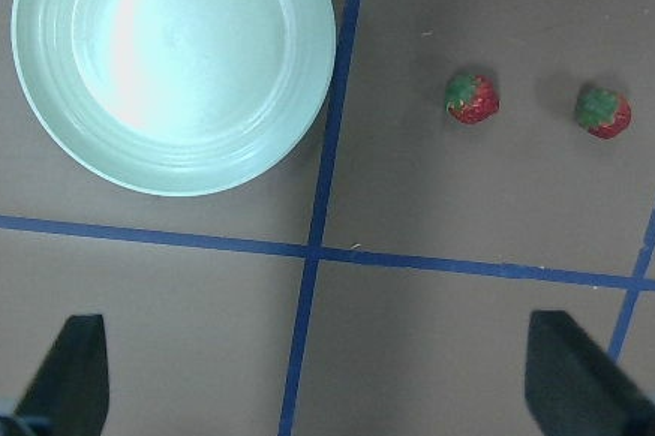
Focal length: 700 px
The red strawberry seen at x=471, y=98 sits 44 centimeters from the camera.
From the fingertips, the distance to the plate seen at x=174, y=27 comes to 31 centimeters.
Judging by the wrist camera, the tool tip reaches alignment with the red strawberry seen at x=471, y=98 by moving up.
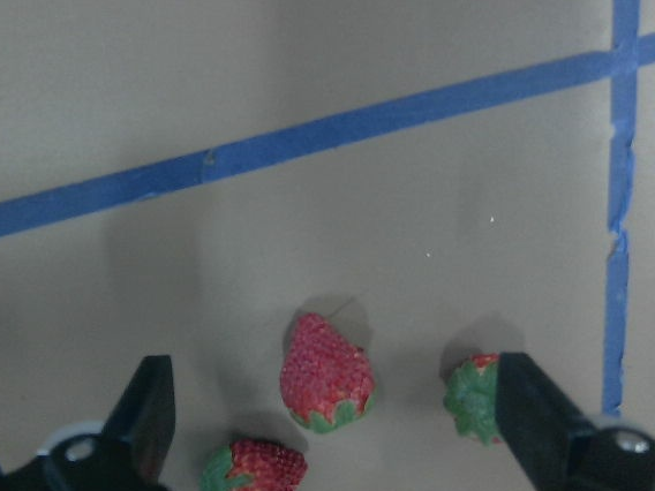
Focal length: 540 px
The red strawberry seen at x=328, y=383 sits 17 centimeters from the camera.
